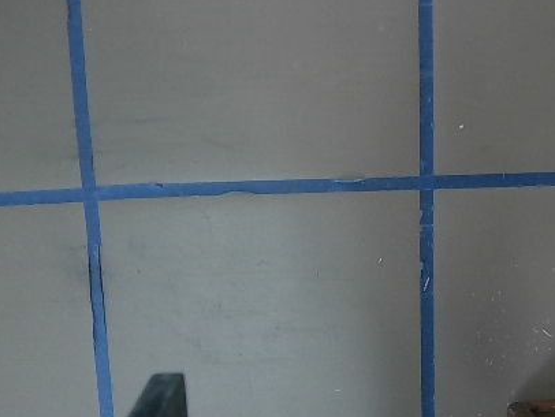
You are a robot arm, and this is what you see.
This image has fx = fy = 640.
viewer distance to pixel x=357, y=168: 0.446 m
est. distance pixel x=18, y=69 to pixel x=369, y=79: 0.244 m
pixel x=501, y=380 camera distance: 0.453 m
